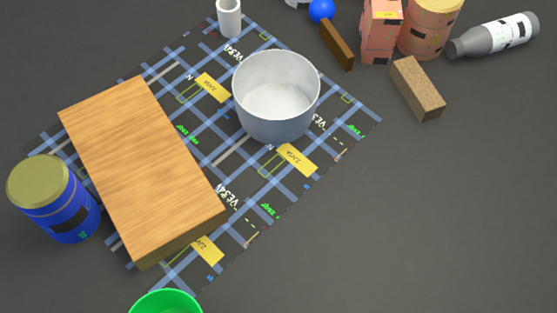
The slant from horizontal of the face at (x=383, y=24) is 90 deg.
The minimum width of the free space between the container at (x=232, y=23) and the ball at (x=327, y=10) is 4 inches.
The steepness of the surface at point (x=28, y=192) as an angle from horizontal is 0 deg.
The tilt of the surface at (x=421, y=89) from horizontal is 0 deg.
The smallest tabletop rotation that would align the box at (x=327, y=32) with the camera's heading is 27 deg.
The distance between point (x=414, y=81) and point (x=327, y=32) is 6 inches.
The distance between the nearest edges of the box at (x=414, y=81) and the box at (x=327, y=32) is 2 inches.
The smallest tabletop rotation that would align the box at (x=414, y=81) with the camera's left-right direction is 68 deg.
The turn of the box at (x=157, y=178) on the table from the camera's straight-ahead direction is 34 deg.
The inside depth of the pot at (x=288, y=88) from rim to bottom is 3 inches.
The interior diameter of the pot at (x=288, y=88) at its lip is 5 inches.
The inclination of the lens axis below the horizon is 61 deg.
